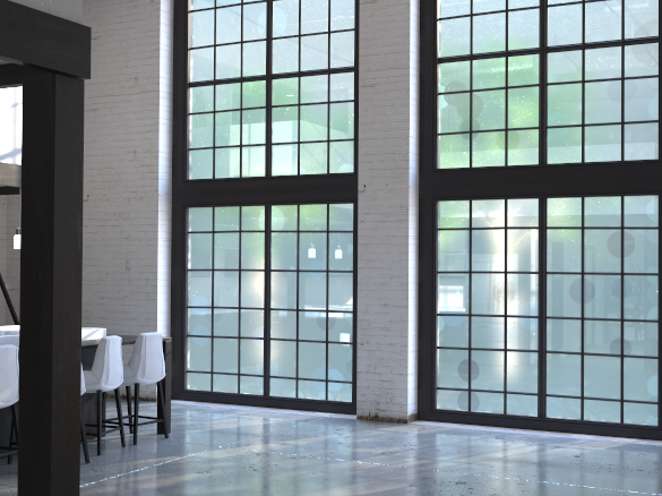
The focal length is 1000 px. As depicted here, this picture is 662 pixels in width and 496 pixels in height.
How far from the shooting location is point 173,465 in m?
7.56

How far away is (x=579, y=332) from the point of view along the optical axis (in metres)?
9.47

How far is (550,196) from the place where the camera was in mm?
9556

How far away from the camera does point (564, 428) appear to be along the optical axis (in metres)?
9.45

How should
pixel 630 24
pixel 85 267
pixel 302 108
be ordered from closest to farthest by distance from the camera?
pixel 630 24, pixel 302 108, pixel 85 267

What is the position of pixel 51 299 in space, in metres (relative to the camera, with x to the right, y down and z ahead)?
(-1.00, 0.18, 3.54)

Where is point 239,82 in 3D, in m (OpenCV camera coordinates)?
(-1.03, -1.85, 11.18)

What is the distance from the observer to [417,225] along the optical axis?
1009 cm

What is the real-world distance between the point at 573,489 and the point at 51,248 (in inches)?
183

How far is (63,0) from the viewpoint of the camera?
11.8 ft

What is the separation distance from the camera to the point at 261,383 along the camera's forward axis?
36.0 feet

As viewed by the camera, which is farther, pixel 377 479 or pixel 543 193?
pixel 543 193

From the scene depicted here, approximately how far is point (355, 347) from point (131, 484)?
391 centimetres

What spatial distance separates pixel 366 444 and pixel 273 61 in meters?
4.51

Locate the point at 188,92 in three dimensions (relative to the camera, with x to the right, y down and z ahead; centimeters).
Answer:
(-164, -178, 1145)

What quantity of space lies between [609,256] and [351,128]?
2.95 metres

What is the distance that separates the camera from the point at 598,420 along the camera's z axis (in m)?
9.37

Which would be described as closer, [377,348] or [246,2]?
[377,348]

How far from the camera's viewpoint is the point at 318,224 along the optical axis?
10707 millimetres

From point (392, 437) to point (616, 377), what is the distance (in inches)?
84.6

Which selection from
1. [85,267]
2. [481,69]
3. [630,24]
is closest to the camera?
[630,24]

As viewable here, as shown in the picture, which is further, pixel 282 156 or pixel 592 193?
pixel 282 156

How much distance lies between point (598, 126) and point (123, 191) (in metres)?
5.29
